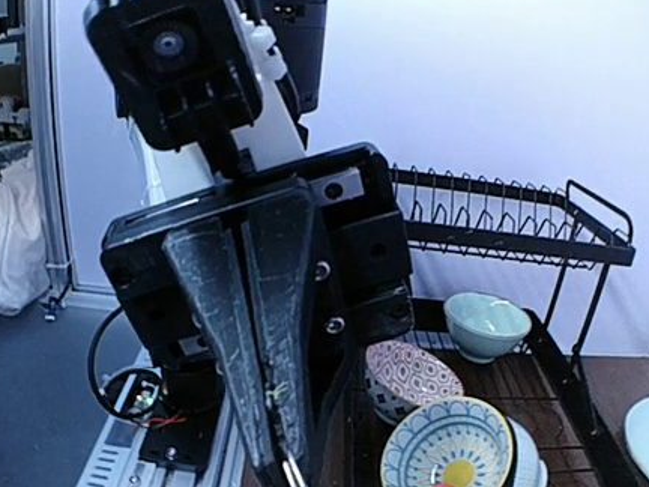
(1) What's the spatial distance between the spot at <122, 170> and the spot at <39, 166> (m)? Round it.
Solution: The distance of the spot at <122, 170> from the spot at <39, 166> is about 0.12 m.
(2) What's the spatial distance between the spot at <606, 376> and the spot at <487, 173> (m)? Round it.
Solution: The distance of the spot at <606, 376> from the spot at <487, 173> is about 0.34 m.
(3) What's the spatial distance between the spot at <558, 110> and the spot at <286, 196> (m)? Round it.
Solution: The distance of the spot at <558, 110> from the spot at <286, 196> is about 0.59 m.
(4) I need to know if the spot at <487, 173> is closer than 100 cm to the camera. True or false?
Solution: true
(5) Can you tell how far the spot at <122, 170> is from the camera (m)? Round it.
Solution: In this image, the depth of the spot at <122, 170> is roughly 0.64 m.
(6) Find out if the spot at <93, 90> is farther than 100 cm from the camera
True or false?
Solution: false
